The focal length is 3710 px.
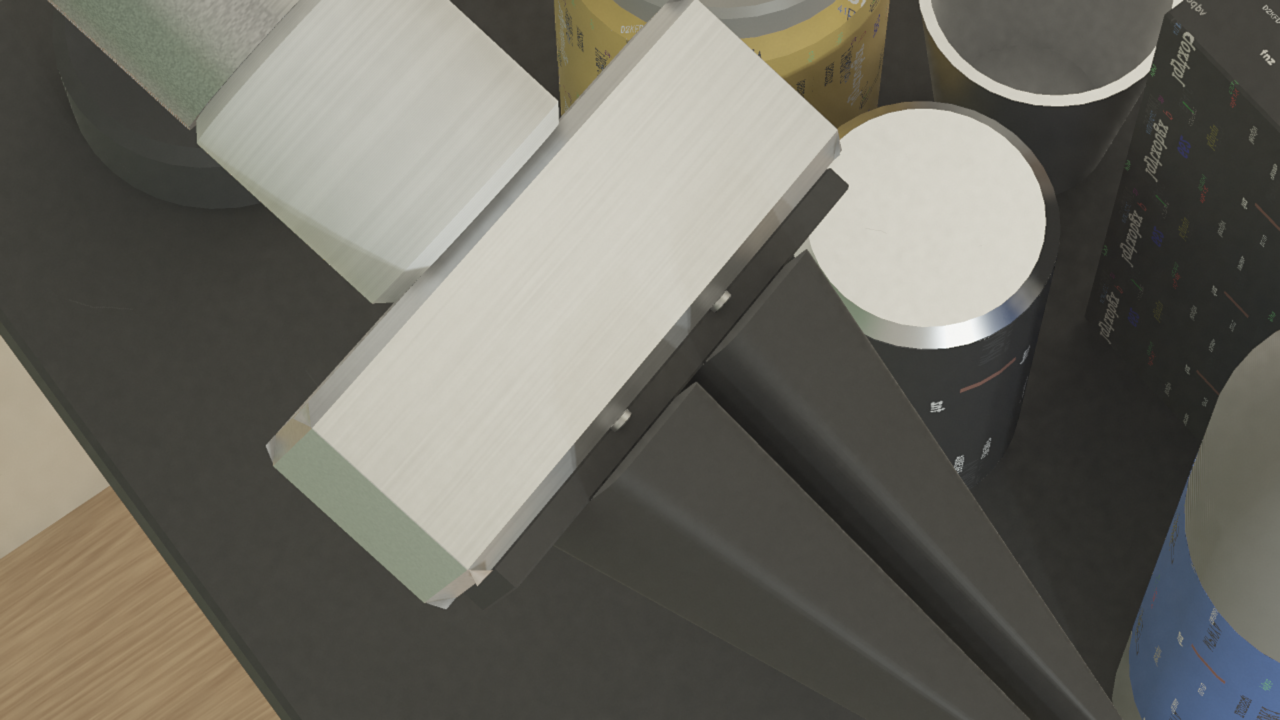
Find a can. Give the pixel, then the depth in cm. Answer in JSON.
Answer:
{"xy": [944, 265], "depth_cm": 89.3}

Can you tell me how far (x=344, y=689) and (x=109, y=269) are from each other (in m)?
0.140

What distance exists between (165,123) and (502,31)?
0.106 m

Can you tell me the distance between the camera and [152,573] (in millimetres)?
1947

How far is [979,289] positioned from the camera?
891 mm

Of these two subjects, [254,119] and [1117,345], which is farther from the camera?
[1117,345]

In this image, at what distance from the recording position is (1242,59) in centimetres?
84.6

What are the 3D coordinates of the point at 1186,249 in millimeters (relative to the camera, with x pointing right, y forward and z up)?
(137, 929, 28)

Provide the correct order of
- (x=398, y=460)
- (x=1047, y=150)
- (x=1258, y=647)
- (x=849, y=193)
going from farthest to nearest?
(x=1047, y=150) → (x=849, y=193) → (x=1258, y=647) → (x=398, y=460)

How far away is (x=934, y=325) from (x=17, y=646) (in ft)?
3.703

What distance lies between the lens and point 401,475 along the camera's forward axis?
2.236ft

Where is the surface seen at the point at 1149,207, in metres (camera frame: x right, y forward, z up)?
(0.128, 0.931, 0.038)

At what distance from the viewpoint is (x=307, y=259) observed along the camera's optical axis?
3.374 ft

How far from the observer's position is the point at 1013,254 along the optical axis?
0.894 meters

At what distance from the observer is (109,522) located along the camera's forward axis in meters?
1.958

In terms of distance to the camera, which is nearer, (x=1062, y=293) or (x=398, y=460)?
(x=398, y=460)

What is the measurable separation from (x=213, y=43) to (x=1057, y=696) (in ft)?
0.679

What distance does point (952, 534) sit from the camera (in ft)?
2.358
